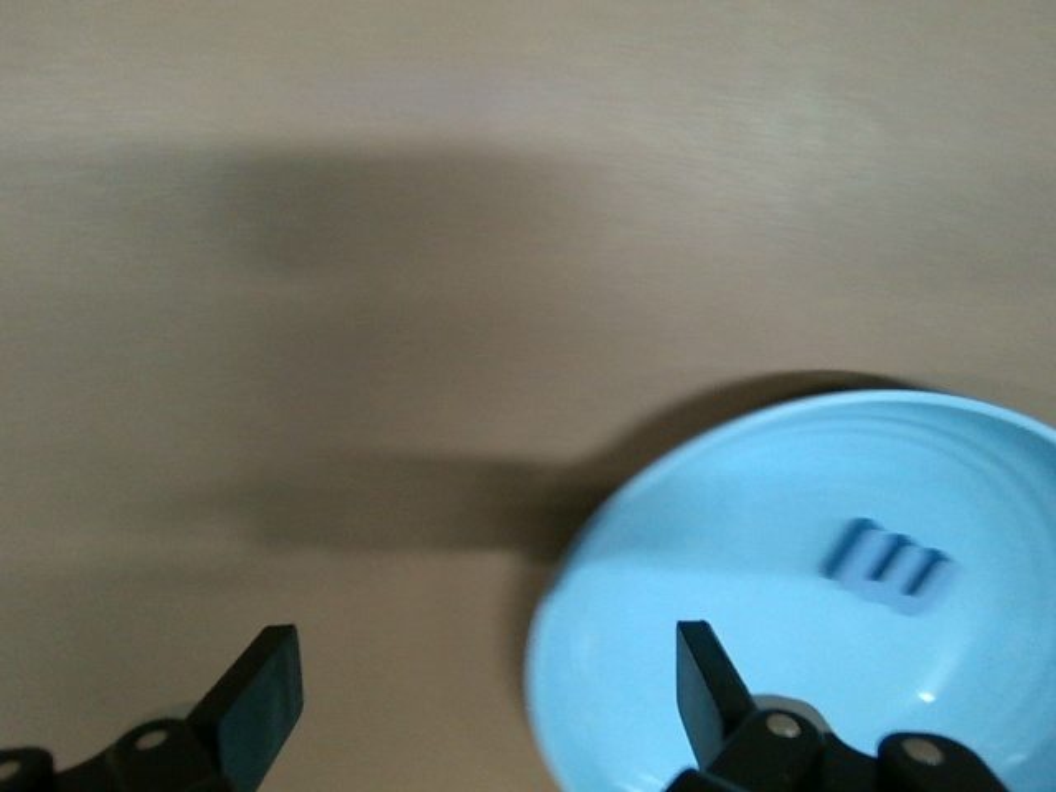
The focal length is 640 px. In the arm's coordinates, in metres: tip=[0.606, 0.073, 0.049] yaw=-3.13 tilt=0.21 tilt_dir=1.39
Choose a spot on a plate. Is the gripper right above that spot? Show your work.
Plate: at (726, 560)
Going straight down, the gripper lands at: (503, 528)
Offset right in the image ≈ 0.074 m
Offset up in the image ≈ -0.010 m
Image right, in the arm's axes = (cos(yaw), sin(yaw)) = (cos(-3.13), sin(-3.13)) = (-1.000, -0.012)
Image up, in the arm's axes = (-sin(yaw), cos(yaw)) = (0.012, -1.000)
Move = offset right × image right + offset up × image up = 0.074 × (-1.000, -0.012) + (-0.010) × (0.012, -1.000) = (-0.074, 0.009) m
New position = tip + move = (0.606, 0.073) + (-0.074, 0.009) = (0.532, 0.082) m
Distance to move = √((-0.074)² + 0.009²) = 0.075 m
Lined up (within 0.02 m)? 0.075 ≥ 0.02, so no
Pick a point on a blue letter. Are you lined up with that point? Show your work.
Blue letter: at (890, 568)
Going straight down, the gripper lands at: (503, 528)
Offset right in the image ≈ 0.126 m
Offset up in the image ≈ -0.010 m
Image right, in the arm's axes = (cos(yaw), sin(yaw)) = (cos(-3.13), sin(-3.13)) = (-1.000, -0.012)
Image up, in the arm's axes = (-sin(yaw), cos(yaw)) = (0.012, -1.000)
Move = offset right × image right + offset up × image up = 0.126 × (-1.000, -0.012) + (-0.010) × (0.012, -1.000) = (-0.126, 0.008) m
New position = tip + move = (0.606, 0.073) + (-0.126, 0.008) = (0.480, 0.081) m
Distance to move = √((-0.126)² + 0.008²) = 0.126 m
Lined up (within 0.02 m)? 0.126 ≥ 0.02, so no
